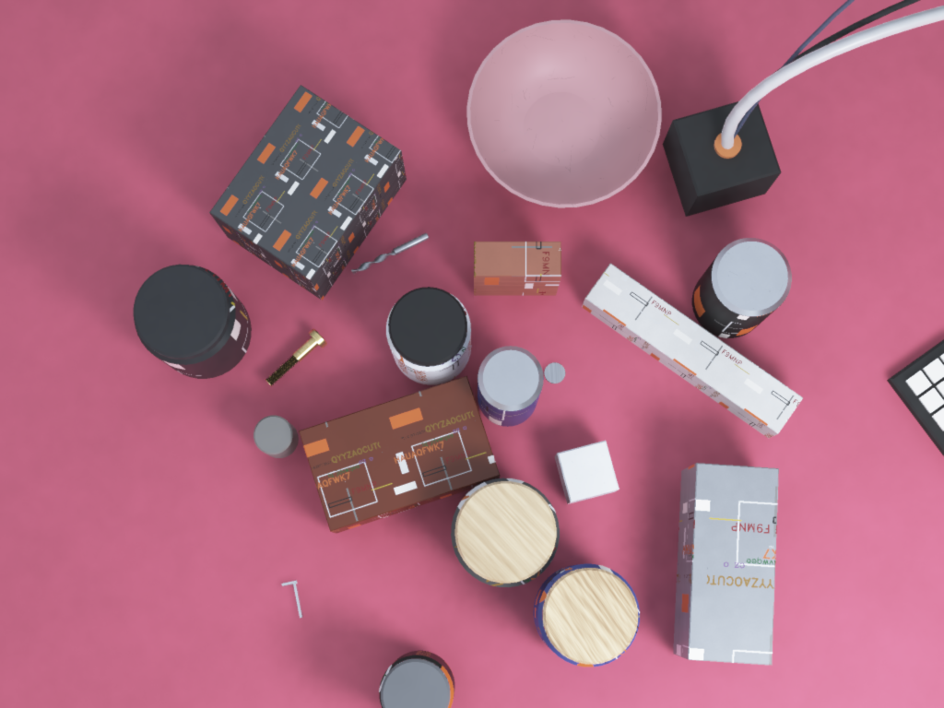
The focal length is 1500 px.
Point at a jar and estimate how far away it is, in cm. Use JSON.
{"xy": [586, 614], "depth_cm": 118.6}
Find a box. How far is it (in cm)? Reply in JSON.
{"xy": [399, 454], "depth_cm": 127.2}
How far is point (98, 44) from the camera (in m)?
1.386
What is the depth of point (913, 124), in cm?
137.2
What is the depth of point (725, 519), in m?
1.227
